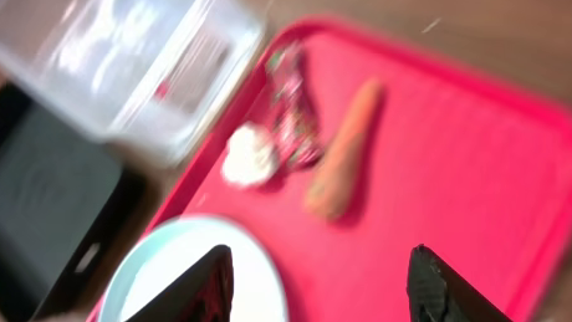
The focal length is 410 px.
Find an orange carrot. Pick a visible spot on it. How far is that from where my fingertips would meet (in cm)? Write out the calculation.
Where the fingertips would meet: at (319, 265), depth ~ 9.5 cm
Orange carrot: at (331, 190), depth ~ 31.6 cm
Forward = object depth - fingertip depth = 31.6 - 9.5 = 22.1 cm
Right of the fingertips ~ 0.8 cm
Down from the fingertips ~ 2.3 cm
Straight-line distance = sqrt(forward**2 + right**2 + down**2) = sqrt(22.1**2 + 0.8**2 + 2.3**2) = 22.2 cm
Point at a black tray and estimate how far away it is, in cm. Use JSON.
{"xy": [32, 194], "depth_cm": 47.1}
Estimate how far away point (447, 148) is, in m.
0.328
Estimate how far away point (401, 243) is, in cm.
31.4
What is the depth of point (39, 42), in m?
0.535
